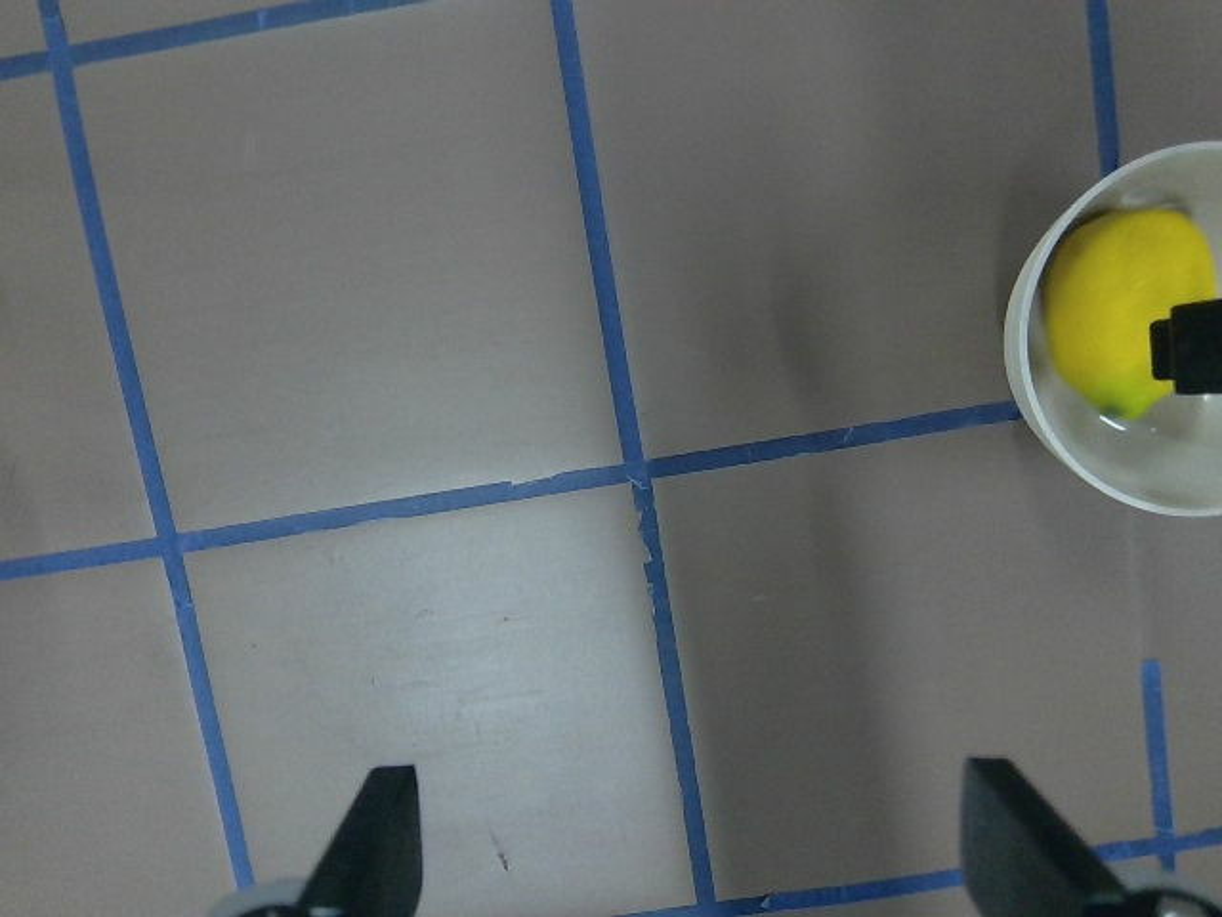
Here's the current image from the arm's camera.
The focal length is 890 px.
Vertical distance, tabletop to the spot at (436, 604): 0.0 centimeters
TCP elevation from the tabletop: 28.2 centimeters
